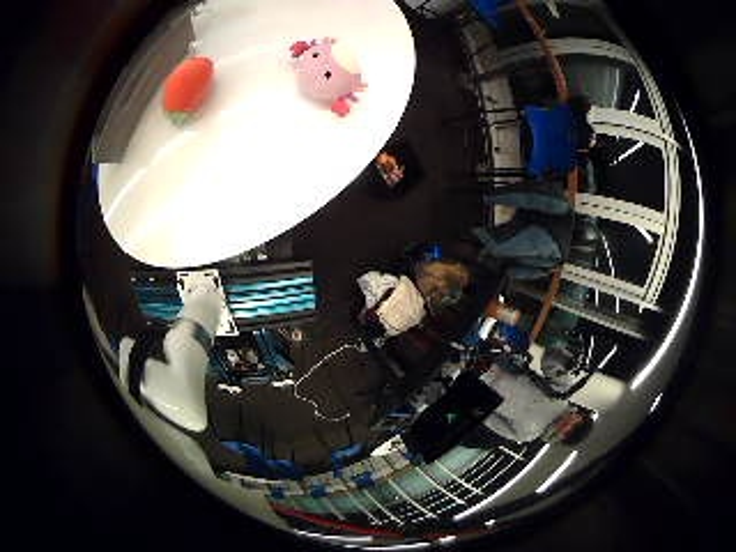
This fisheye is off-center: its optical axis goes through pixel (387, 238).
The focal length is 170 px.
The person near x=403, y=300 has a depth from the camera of 1.104 m.
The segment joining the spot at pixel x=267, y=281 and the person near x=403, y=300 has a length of 0.902 m.
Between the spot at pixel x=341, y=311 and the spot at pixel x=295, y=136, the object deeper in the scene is the spot at pixel x=341, y=311.
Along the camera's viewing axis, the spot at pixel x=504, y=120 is 1.220 m out.
